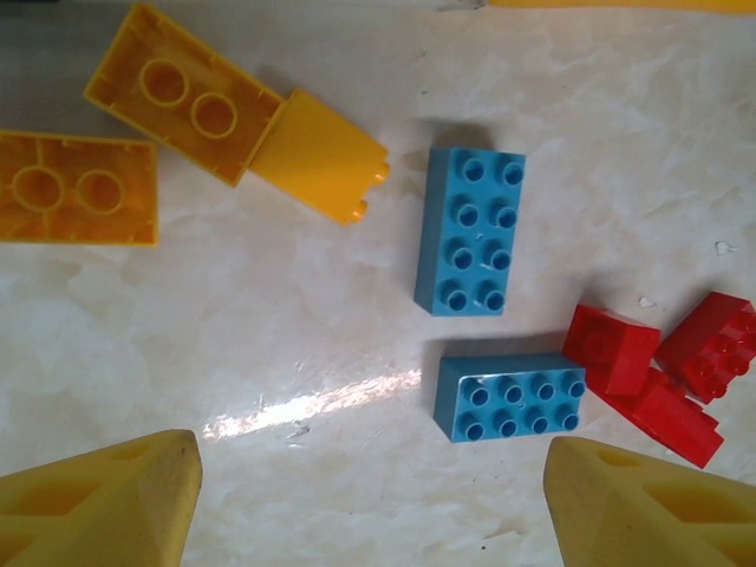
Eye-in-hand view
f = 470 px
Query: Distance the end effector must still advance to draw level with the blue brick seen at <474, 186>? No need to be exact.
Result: 10 cm
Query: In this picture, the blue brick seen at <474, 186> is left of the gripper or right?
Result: right
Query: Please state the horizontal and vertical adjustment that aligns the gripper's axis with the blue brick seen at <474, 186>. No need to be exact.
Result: 4 cm to the right, then 3 cm up
